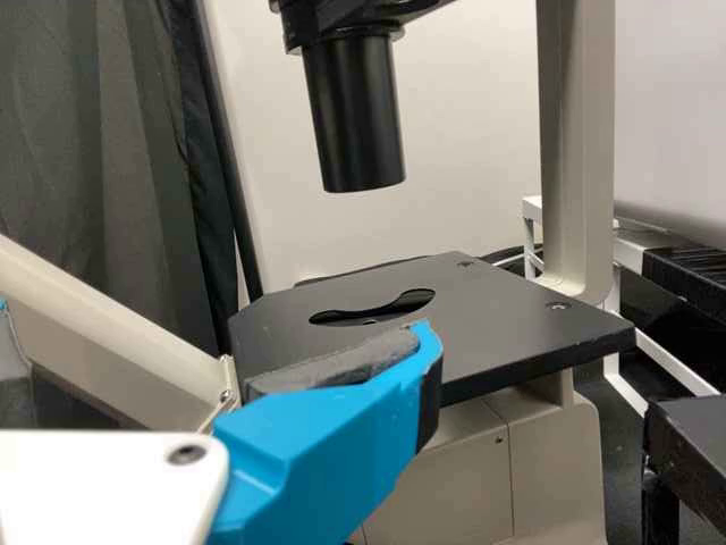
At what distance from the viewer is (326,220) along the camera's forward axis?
0.88m

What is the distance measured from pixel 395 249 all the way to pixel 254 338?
63.0 centimetres

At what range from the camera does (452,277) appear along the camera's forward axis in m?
0.32

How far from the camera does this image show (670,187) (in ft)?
1.19

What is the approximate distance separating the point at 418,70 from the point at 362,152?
0.64m

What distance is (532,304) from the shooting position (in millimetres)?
274

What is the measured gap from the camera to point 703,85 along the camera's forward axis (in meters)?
0.31

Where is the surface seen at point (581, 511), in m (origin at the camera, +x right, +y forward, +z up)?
(0.125, 0.289, -0.137)

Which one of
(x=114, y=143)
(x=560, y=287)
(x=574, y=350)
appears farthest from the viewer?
(x=114, y=143)

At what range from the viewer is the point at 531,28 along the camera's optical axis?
809 mm

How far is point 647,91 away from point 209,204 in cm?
66.4

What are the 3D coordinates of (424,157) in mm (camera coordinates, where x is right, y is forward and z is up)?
(110, 859, 187)

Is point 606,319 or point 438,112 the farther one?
point 438,112

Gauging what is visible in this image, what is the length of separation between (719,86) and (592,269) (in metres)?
0.13

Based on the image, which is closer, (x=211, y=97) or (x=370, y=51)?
(x=370, y=51)

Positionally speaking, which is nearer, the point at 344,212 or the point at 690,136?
the point at 690,136

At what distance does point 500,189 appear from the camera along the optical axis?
2.876 ft

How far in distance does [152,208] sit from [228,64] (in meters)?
0.26

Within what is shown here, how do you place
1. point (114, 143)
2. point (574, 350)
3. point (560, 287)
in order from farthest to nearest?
point (114, 143) → point (560, 287) → point (574, 350)

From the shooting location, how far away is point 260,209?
867 millimetres

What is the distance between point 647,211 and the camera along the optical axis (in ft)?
1.29

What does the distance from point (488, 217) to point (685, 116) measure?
0.55 metres

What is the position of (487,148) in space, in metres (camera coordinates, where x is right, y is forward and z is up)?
(0.214, 0.859, 0.202)
